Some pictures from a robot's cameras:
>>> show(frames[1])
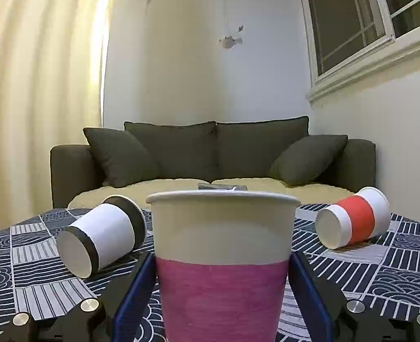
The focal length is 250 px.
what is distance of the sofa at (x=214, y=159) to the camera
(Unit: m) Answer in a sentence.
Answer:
Measured from the camera, the sofa at (x=214, y=159) is 1.41 m away.
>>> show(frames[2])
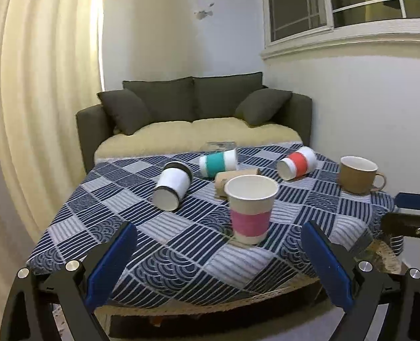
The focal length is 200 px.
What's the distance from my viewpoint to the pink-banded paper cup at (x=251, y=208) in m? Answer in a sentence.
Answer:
Measured from the camera, the pink-banded paper cup at (x=251, y=208) is 0.26 m away.
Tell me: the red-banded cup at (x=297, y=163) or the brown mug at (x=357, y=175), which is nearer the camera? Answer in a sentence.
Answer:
Of the red-banded cup at (x=297, y=163) and the brown mug at (x=357, y=175), the lower depth value goes to the brown mug.
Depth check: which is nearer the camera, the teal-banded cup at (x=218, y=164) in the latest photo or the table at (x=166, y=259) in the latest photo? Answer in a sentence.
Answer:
Looking at the teal-banded cup at (x=218, y=164) in the latest photo and the table at (x=166, y=259) in the latest photo, what sits nearer the lens is the table.
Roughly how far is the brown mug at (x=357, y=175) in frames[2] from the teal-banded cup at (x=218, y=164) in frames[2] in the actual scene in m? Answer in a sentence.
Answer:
Measured in 3D, the distance from the brown mug at (x=357, y=175) in frames[2] to the teal-banded cup at (x=218, y=164) in frames[2] is 0.33 m.
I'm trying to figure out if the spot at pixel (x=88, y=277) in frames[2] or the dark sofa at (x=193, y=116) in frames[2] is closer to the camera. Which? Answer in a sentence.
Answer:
Checking the spot at pixel (x=88, y=277) in frames[2] against the dark sofa at (x=193, y=116) in frames[2], the one with less depth is the spot at pixel (x=88, y=277) in frames[2].
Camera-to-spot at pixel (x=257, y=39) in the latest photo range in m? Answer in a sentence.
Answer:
The spot at pixel (x=257, y=39) in the latest photo is at a depth of 1.47 m.
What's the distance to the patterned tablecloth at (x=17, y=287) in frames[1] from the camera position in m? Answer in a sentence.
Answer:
The patterned tablecloth at (x=17, y=287) in frames[1] has a depth from the camera of 0.18 m.
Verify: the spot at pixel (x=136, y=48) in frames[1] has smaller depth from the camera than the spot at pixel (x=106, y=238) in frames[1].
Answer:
no
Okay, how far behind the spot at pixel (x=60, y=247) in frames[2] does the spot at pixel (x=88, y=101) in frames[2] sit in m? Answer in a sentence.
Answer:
The range offset of the spot at pixel (x=88, y=101) in frames[2] beyond the spot at pixel (x=60, y=247) in frames[2] is 1.06 m.
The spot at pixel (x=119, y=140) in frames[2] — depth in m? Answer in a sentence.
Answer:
From the lens, the spot at pixel (x=119, y=140) in frames[2] is about 1.02 m away.
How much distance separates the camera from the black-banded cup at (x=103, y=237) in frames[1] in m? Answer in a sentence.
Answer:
The estimated depth of the black-banded cup at (x=103, y=237) in frames[1] from the camera is 0.23 m.
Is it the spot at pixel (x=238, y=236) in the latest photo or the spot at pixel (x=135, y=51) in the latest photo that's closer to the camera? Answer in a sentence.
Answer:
Out of the spot at pixel (x=238, y=236) in the latest photo and the spot at pixel (x=135, y=51) in the latest photo, closest to the camera is the spot at pixel (x=238, y=236) in the latest photo.
